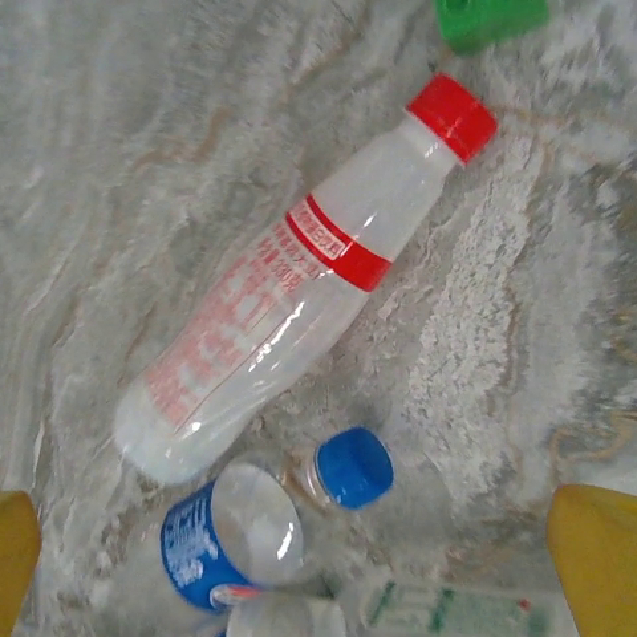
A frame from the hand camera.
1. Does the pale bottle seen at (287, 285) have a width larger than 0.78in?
Yes.
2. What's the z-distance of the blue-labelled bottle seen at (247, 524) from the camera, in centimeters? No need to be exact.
23cm.
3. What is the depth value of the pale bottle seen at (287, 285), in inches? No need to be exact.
7in.
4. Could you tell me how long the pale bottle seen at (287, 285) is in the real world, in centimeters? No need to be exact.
20cm.
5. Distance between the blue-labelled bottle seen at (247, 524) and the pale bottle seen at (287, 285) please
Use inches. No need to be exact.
5in.
